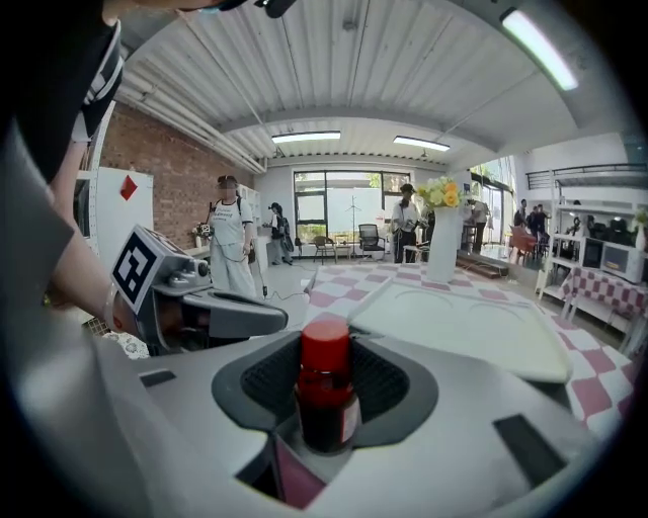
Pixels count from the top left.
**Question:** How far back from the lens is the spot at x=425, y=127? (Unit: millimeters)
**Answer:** 1899 millimeters

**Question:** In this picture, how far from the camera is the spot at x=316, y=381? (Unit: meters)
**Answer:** 0.082 meters

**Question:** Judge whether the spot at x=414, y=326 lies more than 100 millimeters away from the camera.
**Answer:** Yep

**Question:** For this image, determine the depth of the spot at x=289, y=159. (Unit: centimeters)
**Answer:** 386.0 centimeters

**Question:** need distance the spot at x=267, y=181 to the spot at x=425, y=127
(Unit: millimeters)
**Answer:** 4023 millimeters

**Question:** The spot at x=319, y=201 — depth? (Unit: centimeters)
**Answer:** 420.6 centimeters

